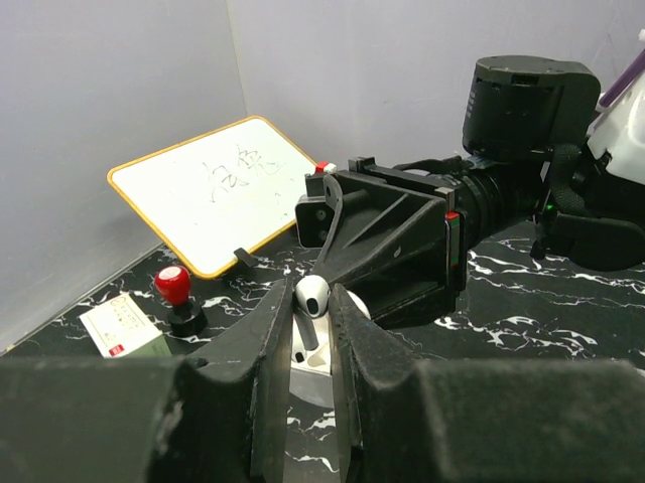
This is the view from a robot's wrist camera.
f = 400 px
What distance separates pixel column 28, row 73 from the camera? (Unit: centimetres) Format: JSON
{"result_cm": 46.0}

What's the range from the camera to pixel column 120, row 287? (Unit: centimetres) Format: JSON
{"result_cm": 54.2}

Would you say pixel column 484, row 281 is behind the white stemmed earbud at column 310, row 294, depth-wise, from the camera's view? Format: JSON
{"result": true}

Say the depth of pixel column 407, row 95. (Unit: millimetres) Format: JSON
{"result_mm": 604}

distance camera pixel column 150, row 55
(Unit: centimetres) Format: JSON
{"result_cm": 59.1}

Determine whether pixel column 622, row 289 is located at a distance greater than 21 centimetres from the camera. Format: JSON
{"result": true}

